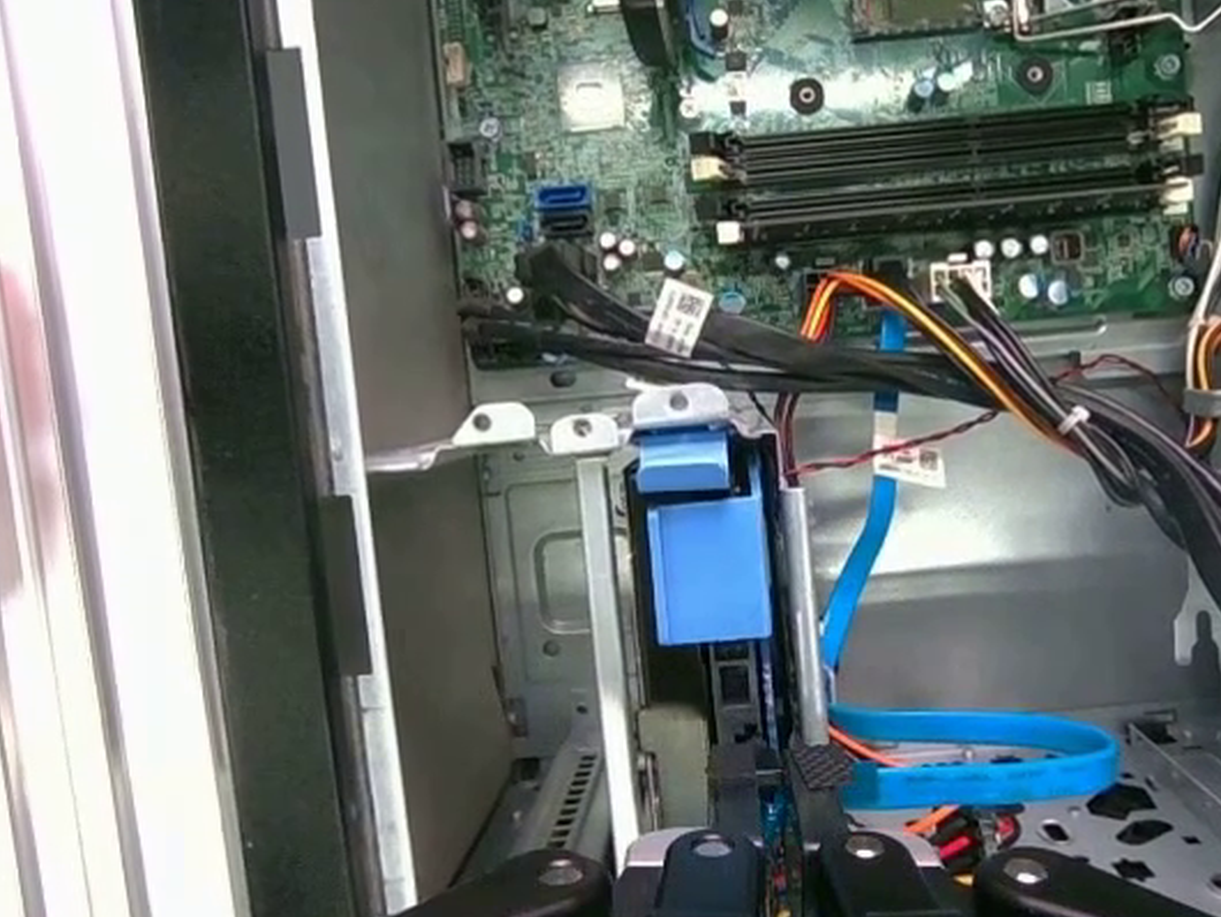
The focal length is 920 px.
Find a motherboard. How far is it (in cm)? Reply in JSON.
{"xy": [742, 86], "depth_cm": 30.0}
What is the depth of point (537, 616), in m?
0.325
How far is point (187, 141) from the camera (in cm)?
14.8
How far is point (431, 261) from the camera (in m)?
0.270
